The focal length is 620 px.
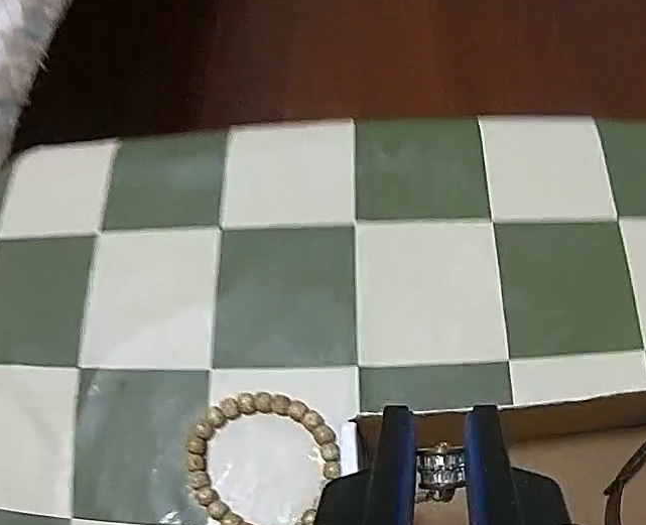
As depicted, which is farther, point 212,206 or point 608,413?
point 212,206

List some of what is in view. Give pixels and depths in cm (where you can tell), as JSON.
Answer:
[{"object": "beaded bracelet", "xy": [260, 470]}, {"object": "open cardboard box", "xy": [633, 414], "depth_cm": 24.5}, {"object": "green-and-cream checkered table", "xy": [411, 202], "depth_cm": 34.0}]

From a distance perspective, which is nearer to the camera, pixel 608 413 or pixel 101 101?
pixel 608 413

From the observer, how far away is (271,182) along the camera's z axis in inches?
13.85

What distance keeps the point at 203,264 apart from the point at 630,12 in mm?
1031

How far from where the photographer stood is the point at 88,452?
29.3 cm

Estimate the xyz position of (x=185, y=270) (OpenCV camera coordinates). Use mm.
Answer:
(-75, 4, 333)

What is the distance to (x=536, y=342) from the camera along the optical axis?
0.983 ft

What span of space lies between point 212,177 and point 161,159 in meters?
0.037

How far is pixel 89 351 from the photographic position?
31.7cm

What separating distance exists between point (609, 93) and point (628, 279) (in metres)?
0.731

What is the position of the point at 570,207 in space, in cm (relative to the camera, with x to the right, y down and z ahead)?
(14.0, -3.2, 33.1)

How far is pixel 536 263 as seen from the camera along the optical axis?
0.318 m

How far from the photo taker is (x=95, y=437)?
0.297 meters

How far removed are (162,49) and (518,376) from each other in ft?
2.997

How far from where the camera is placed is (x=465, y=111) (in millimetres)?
907

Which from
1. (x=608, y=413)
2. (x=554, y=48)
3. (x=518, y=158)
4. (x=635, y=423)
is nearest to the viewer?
(x=608, y=413)

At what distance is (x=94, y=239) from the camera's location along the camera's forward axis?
34.6 centimetres
